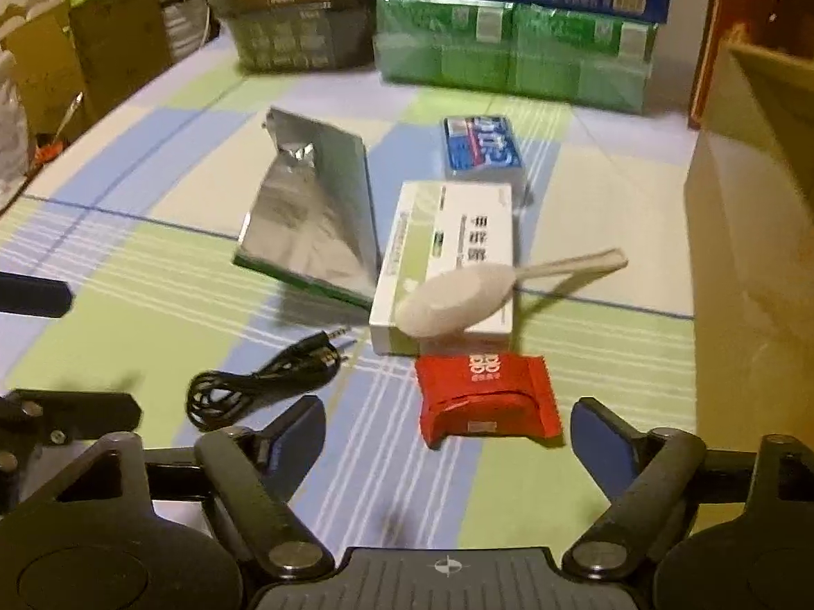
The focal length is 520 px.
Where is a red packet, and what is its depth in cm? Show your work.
Pixel: (485, 391)
Opposite edges: (422, 402), (552, 392)
Apparent span = sqrt((552 - 422)^2 + (402 - 392)^2) = 130 px
True span: about 6.0 cm
Depth = focal length * true span / apparent span = 520 * 6.0 / 130 = 24.0 cm
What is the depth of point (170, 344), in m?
0.273
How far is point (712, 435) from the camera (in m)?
0.202
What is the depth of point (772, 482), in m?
0.067
